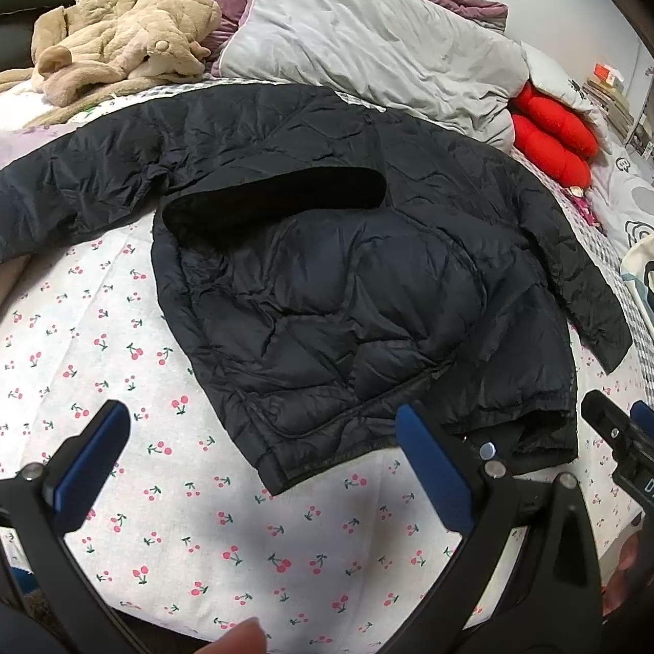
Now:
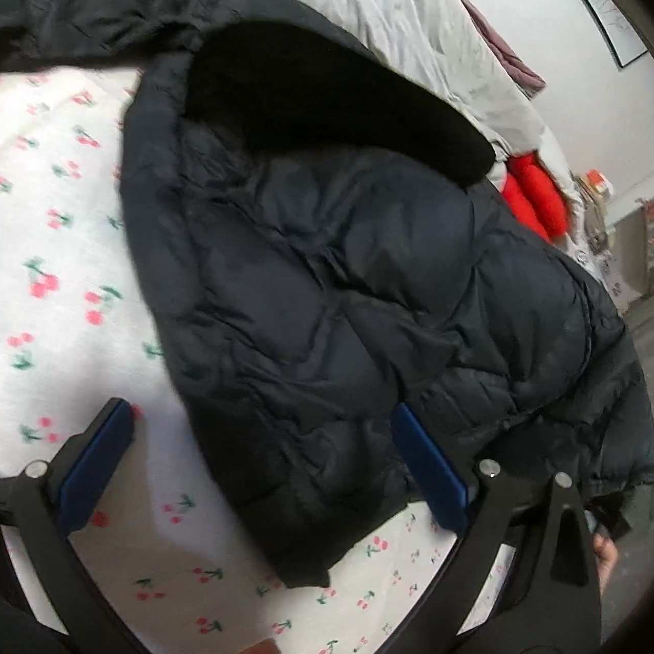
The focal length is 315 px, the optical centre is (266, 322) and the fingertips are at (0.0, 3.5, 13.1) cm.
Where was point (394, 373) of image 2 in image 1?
[325, 358]
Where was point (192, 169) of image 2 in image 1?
[190, 278]
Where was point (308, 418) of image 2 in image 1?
[262, 390]
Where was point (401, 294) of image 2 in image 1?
[312, 308]
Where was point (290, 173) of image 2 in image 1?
[244, 258]
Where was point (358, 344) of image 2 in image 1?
[297, 346]
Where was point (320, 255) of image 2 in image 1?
[265, 301]
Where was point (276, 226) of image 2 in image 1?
[245, 291]
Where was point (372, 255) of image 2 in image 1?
[288, 292]
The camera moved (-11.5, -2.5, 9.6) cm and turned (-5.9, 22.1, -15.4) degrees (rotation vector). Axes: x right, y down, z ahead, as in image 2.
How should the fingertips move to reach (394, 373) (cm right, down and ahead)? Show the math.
Match in image 1: (325, 358)
Lens distortion: small
Corrected for the turn = (325, 358) rotated by (5.9, -22.1, 15.4) degrees = (196, 323)
Disparity in x = 196 - 394 = -198 px
Pixels from centre = 196 - 266 = -70 px
Depth = (focal length * move right - pixels from centre * move ahead) / disparity = (315 * (-11.5) - (-70) * 9.6) / (-198) = (-3622.5 - (-672)) / (-198) = -2950.5 / (-198) = 14.9 cm
Right of the camera: about 6.5 cm
Down from the camera: about 2.6 cm
Offset = (right, down, depth) - fingertips = (6.5, 2.6, 14.9) - (0.0, 3.5, 13.1) = (6.5, -0.9, 1.8) cm
Would closing now pinch that exact spot? no
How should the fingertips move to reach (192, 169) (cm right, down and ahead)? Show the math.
Match in image 1: (190, 278)
Lens distortion: significant, but it mostly cancels in the depth
Corrected for the turn = (190, 278) rotated by (5.9, -22.1, 15.4) degrees = (62, 191)
Disparity in x = 62 - 192 = -130 px
Pixels from centre = 62 - 266 = -204 px
Depth = (focal length * move right - pixels from centre * move ahead) / disparity = (315 * (-11.5) - (-204) * 9.6) / (-130) = (-3622.5 - (-1958.4)) / (-130) = -1664.1 / (-130) = 12.8 cm
Right of the camera: about -3.4 cm
Down from the camera: about -6.9 cm
Offset = (right, down, depth) - fingertips = (-3.4, -6.9, 12.8) - (0.0, 3.5, 13.1) = (-3.4, -10.4, -0.3) cm
Would closing now pinch that exact spot? no
